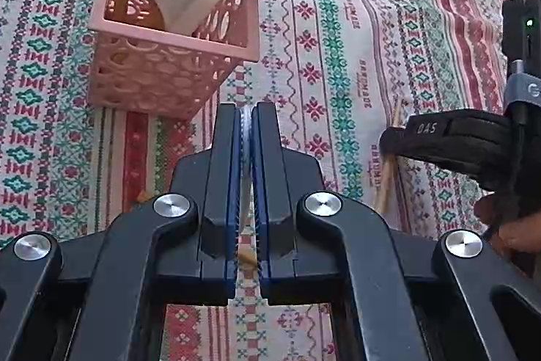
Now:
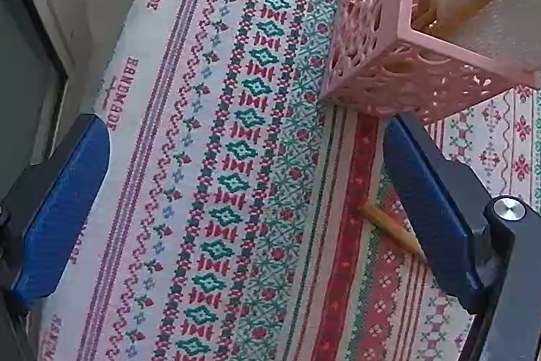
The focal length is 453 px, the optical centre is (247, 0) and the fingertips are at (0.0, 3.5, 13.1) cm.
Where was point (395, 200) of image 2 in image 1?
[175, 189]
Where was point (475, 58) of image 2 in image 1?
[182, 40]
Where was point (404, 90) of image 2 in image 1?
[146, 82]
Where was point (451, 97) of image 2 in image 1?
[191, 84]
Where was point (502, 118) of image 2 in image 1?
[287, 102]
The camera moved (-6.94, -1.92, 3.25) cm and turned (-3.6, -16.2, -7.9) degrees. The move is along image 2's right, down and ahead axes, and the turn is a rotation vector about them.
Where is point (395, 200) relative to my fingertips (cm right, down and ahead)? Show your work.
In image 1: (175, 189)
Lens distortion: too large to triangulate
Depth ~ 23.3 cm
Right of the camera ~ 8.5 cm
Down from the camera ~ 11.5 cm
From the fingertips = (right, down, depth) - fingertips = (8.5, 11.5, 23.3) - (0.0, 3.5, 13.1) = (8.5, 8.0, 10.2) cm
Is that point where the fingertips would close? no
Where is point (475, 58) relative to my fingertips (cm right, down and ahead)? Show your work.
In image 1: (182, 40)
Lens distortion: too large to triangulate
Depth ~ 16.6 cm
Right of the camera ~ 9.2 cm
Down from the camera ~ 2.4 cm
From the fingertips = (right, down, depth) - fingertips = (9.2, 2.4, 16.6) - (0.0, 3.5, 13.1) = (9.2, -1.1, 3.5) cm
Is that point where the fingertips would close? no
